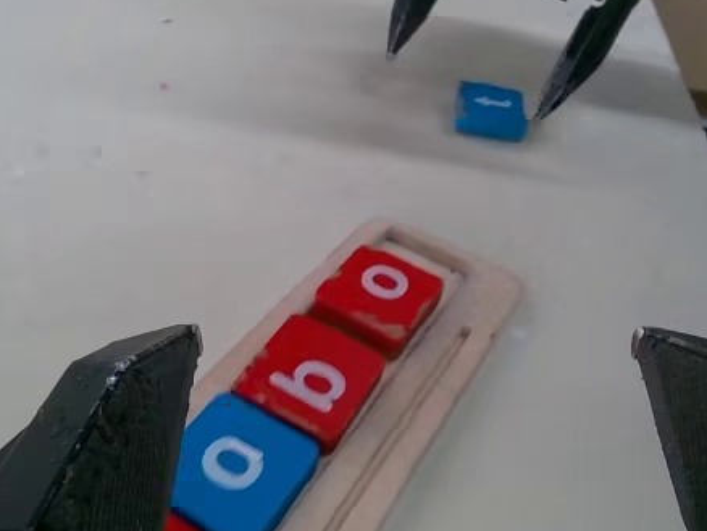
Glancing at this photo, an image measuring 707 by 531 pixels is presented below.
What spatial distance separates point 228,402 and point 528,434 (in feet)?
0.260

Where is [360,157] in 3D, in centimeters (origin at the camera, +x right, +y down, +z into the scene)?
(0.3, -4.2, 25.4)

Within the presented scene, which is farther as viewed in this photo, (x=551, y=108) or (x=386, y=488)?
(x=551, y=108)

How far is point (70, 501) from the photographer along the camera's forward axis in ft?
0.198

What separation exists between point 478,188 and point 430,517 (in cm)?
14.0

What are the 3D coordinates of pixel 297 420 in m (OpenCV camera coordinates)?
(-0.014, 0.038, 0.154)

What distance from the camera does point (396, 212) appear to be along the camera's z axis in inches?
9.11

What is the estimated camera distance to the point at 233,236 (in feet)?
0.689

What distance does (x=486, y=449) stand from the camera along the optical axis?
0.163m

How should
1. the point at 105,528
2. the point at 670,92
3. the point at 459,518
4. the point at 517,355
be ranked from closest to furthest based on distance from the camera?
the point at 105,528 → the point at 459,518 → the point at 517,355 → the point at 670,92

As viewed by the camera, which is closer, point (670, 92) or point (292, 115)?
point (292, 115)

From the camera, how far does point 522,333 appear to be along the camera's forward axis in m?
0.195

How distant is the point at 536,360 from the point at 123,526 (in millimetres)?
141

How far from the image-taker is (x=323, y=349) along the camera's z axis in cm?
17.2

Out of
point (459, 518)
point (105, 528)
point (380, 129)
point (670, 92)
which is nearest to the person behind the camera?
point (105, 528)

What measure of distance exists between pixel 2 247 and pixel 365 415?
122mm

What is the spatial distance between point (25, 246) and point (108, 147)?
56 millimetres

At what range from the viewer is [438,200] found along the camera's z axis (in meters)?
0.240

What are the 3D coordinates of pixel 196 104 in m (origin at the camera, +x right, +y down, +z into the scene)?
(-0.064, -0.066, 0.265)

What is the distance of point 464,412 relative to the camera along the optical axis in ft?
0.559

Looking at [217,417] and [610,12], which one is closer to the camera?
[217,417]

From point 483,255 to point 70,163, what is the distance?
148 millimetres

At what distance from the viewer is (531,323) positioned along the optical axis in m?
0.198
